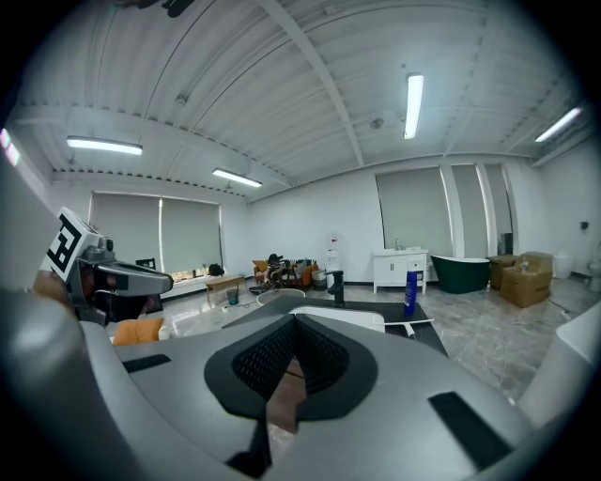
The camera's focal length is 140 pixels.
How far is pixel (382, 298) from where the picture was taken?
The depth is 2145 millimetres.
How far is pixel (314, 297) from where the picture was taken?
The depth is 2651 millimetres.
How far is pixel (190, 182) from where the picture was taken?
The depth is 2811 millimetres.
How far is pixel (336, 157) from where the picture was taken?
The depth is 2603 millimetres.
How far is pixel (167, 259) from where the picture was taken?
The depth is 2640 millimetres.
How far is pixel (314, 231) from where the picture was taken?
The depth is 3464 millimetres.
